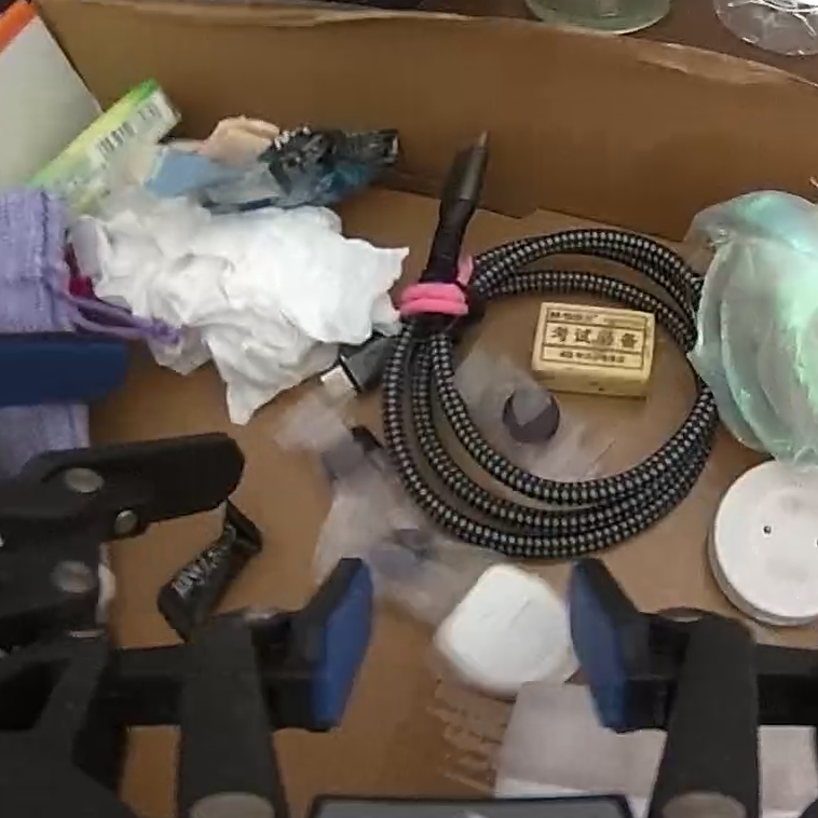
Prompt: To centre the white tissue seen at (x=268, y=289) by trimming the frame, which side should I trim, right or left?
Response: Right

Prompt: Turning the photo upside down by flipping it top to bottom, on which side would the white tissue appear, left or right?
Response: Left

